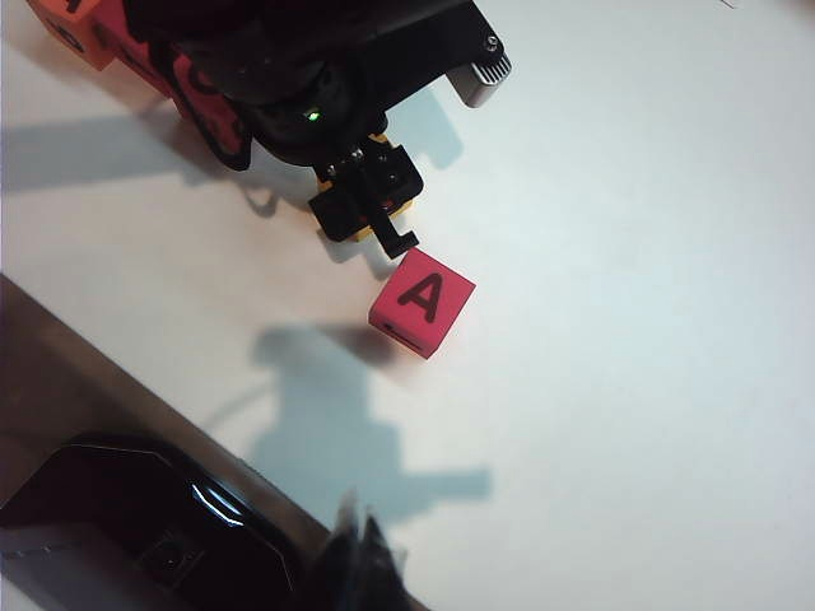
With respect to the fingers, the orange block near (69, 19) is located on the left.
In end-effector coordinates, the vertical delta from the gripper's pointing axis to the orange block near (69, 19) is four centimetres up.
